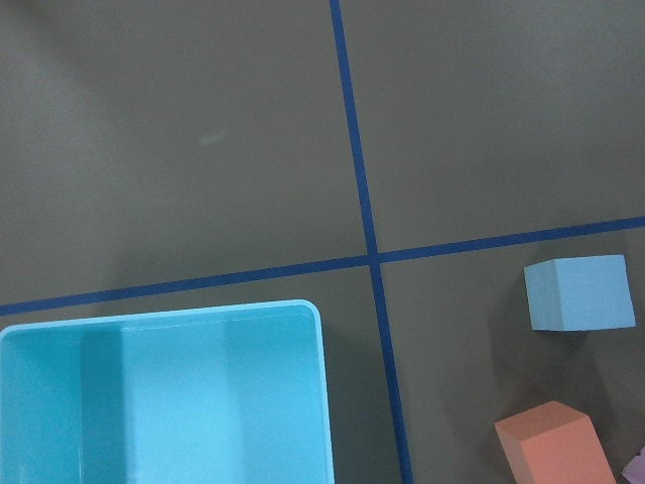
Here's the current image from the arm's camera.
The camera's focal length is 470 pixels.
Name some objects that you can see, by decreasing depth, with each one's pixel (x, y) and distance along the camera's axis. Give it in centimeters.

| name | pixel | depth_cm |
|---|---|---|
| blue plastic bin | [235, 394] | 43.5 |
| light blue cube | [578, 293] | 38.7 |
| orange block | [552, 442] | 37.1 |

